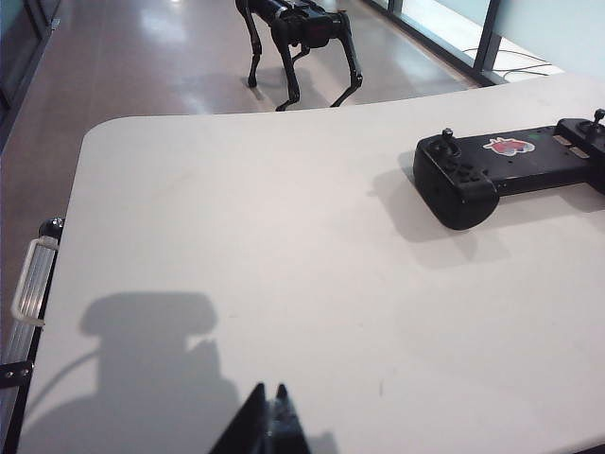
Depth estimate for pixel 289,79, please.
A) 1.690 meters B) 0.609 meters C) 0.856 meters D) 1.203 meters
A

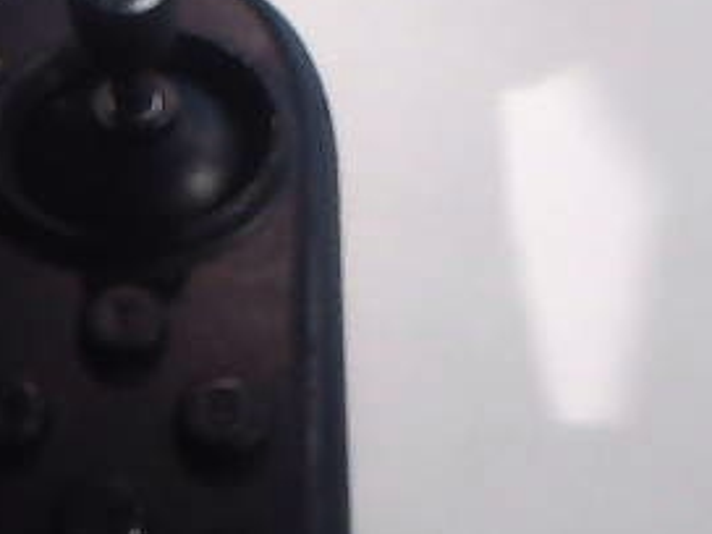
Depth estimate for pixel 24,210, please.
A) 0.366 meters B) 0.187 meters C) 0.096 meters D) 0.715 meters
C

